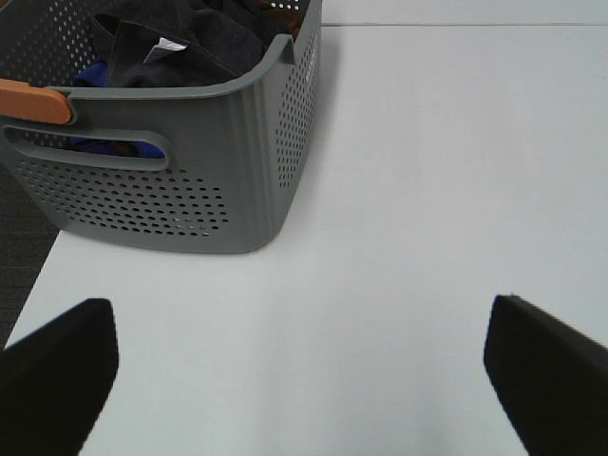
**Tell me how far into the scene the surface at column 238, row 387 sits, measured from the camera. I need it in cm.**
about 36.2 cm

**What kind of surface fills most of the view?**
A plain white tabletop

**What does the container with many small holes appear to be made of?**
Grey plastic

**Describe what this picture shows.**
A grey perforated basket holding dark and blue fabric sits at the upper left of a mostly empty white surface, with black gripper fingers at the lower corners.

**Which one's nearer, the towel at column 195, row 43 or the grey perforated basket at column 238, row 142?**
the grey perforated basket

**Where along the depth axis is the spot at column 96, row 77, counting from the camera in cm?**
about 50.6 cm

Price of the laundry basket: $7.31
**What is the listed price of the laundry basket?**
The laundry basket is listed at $7.31.

